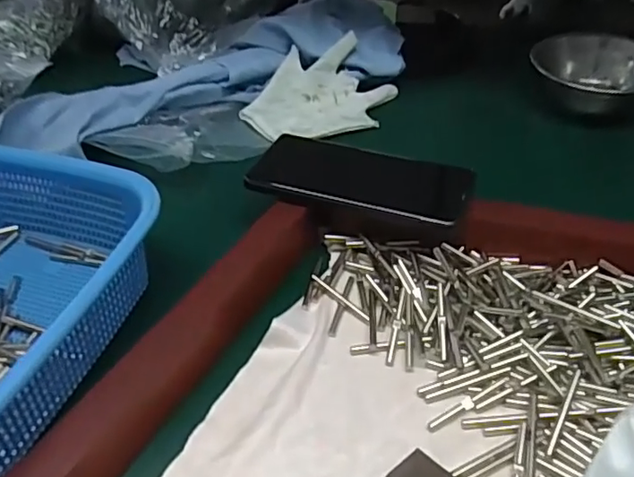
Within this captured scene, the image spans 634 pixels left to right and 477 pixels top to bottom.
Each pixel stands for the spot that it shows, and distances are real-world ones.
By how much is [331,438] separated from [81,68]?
55.8 cm

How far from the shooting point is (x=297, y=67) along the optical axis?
0.59 m

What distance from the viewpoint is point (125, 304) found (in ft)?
1.22

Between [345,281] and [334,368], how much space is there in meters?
0.07

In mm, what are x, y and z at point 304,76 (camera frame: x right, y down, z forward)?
(-13, -167, 587)

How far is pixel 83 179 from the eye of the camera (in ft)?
1.30

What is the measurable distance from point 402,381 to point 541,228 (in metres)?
0.16

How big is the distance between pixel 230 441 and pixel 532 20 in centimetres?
61.0

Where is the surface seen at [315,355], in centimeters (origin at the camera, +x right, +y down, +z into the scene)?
(-0.1, 7.3, 35.6)

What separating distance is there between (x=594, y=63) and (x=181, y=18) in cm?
44.5

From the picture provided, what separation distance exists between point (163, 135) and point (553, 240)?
332 mm

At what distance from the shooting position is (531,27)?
68.6 cm

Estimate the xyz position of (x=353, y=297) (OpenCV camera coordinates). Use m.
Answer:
(0.025, 0.041, 0.394)

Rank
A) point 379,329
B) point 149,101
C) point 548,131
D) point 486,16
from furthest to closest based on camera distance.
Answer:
point 486,16, point 548,131, point 149,101, point 379,329

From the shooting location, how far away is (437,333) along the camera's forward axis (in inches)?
14.12

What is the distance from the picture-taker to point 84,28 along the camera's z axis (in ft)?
2.27

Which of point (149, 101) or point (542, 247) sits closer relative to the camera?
point (542, 247)

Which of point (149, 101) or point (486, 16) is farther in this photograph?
point (486, 16)

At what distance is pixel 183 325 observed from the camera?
13.15 inches

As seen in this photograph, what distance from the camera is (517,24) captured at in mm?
685

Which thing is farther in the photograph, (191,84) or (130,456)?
(191,84)

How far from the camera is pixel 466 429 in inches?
12.53

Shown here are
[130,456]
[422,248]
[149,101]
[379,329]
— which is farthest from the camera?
[149,101]
